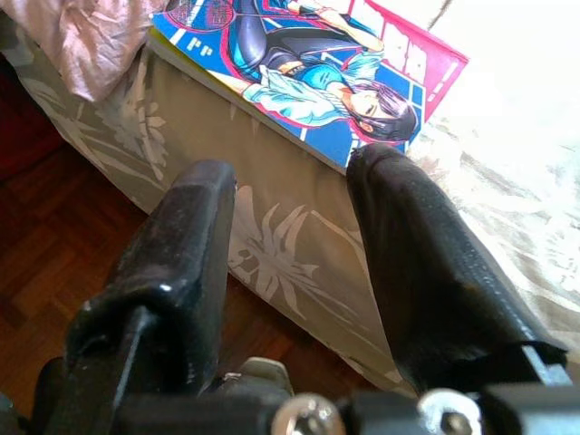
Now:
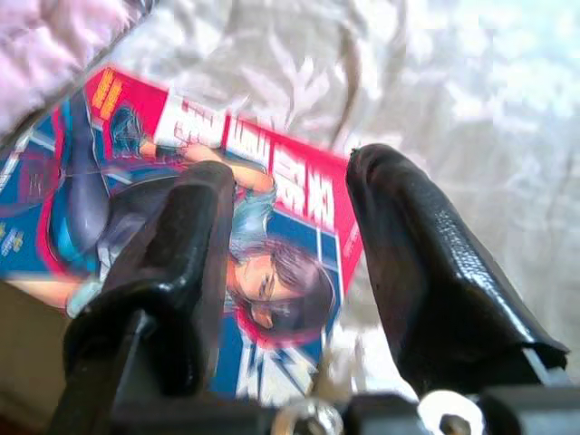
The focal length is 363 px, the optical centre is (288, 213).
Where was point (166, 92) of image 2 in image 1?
out of view
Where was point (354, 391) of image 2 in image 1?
hidden
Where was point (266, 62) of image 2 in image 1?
out of view
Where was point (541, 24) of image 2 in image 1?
out of view
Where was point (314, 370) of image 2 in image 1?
hidden
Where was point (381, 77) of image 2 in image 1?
out of view
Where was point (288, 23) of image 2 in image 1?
out of view
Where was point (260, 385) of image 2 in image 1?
hidden
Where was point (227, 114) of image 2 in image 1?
out of view
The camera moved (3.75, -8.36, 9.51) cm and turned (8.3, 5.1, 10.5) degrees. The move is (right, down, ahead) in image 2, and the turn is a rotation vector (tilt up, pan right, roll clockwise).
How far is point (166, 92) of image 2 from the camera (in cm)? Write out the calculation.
Match in image 1: out of view, so can't triangulate
Depth ≈ 25.2 cm
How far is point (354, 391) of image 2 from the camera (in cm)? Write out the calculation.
Match in image 1: hidden, so can't triangulate
Depth ≈ 16.2 cm
